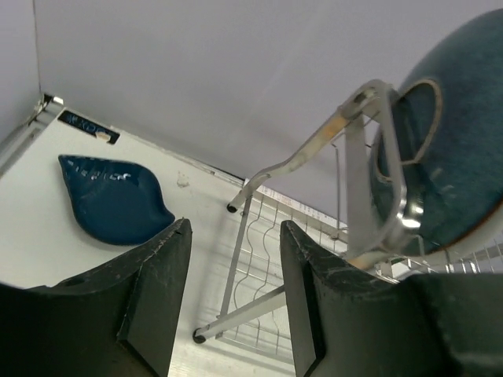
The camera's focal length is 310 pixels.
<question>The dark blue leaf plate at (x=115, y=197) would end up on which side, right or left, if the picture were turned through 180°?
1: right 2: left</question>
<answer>1</answer>
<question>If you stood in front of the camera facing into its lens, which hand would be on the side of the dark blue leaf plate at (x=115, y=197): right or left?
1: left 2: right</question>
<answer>2</answer>
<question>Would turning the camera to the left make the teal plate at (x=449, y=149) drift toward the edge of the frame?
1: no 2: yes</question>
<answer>2</answer>
